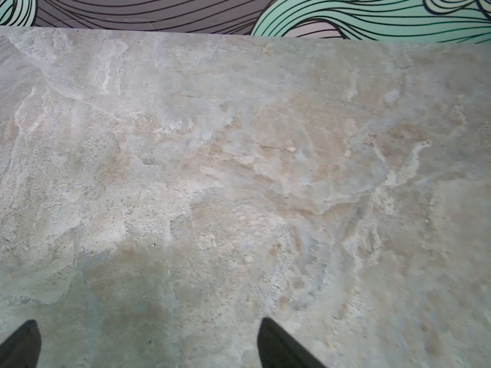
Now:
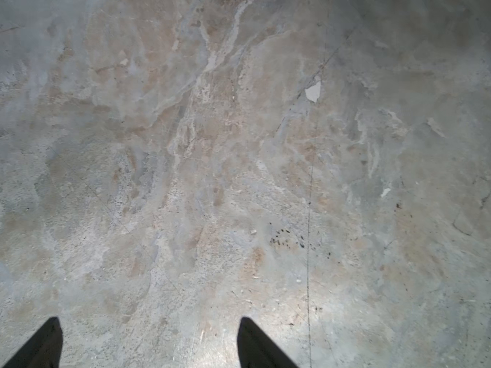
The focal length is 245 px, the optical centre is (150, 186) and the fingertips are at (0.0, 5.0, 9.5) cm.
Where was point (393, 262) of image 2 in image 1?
out of view
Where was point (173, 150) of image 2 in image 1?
[352, 250]
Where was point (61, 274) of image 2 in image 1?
[173, 356]
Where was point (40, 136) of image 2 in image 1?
[191, 178]
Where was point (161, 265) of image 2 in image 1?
out of view
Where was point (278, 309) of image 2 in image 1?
out of view
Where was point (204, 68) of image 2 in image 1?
[383, 182]
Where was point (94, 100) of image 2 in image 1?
[256, 168]
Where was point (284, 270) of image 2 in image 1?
out of view
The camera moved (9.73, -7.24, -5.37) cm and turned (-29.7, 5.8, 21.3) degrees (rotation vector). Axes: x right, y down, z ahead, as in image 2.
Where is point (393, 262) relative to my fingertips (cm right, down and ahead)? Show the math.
In image 1: out of view, so can't triangulate
Depth by eye ≈ 22.3 cm
Right of the camera ≈ 22.3 cm
Down from the camera ≈ 6.5 cm
Offset = (right, down, depth) − fingertips = (22.3, 6.5, 22.3) − (0.0, 5.0, 9.5) = (22.3, 1.5, 12.8) cm
Between the fingers? no
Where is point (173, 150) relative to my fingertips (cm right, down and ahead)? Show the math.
In image 1: (352, 250)
Lens distortion: small
With the camera's turn undone = (352, 250) rotated by (29.7, -5.8, -21.3) degrees = (313, 48)
Parallax in x = 313 − 173 = 140 px
Pixels from centre = 313 − 150 = 163 px
Depth = (focal length × move right − pixels from centre × move ahead) ÷ parallax = (245 × 9.73 − 163 × (-5.37)) ÷ 140 = (2383.85 − (-875.31)) ÷ 140 = 3259.16 ÷ 140 = 23.3 cm
Right of the camera ≈ 2.2 cm
Down from the camera ≈ -3.2 cm
Offset = (right, down, depth) − fingertips = (2.2, -3.2, 23.3) − (0.0, 5.0, 9.5) = (2.2, -8.2, 13.8) cm
Between the fingers? no
